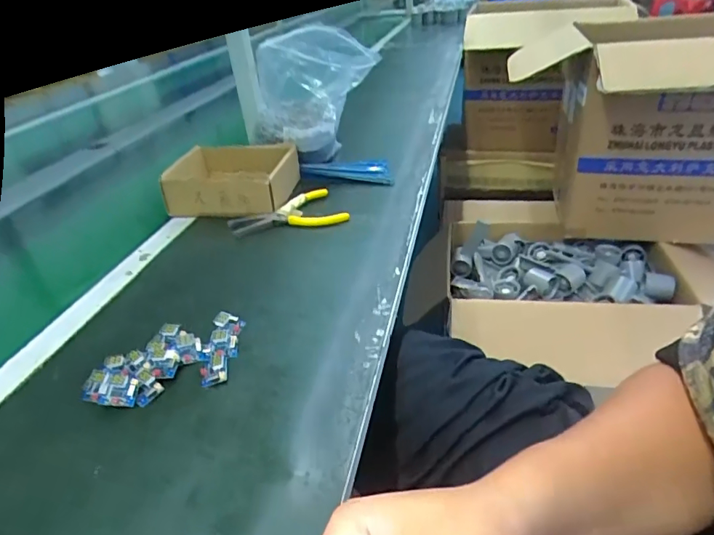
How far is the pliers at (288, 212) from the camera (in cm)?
63.0
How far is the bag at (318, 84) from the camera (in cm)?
71.9
